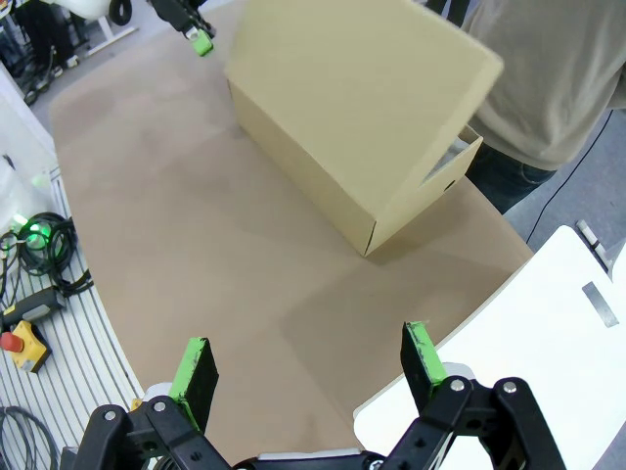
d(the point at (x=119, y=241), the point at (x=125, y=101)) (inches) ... 14.8
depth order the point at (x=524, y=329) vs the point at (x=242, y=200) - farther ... point at (x=242, y=200)
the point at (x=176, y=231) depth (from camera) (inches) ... 22.4
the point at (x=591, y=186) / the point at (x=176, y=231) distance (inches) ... 56.9
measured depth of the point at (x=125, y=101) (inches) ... 28.2
